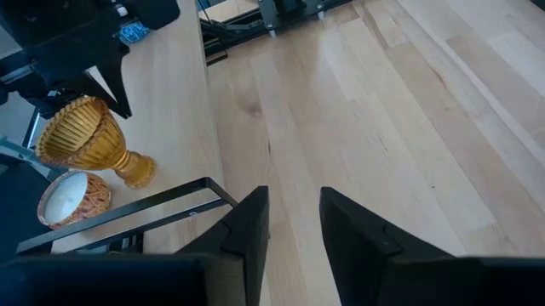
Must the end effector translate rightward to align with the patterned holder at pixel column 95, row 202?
No
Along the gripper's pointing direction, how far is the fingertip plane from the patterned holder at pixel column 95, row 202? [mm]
142
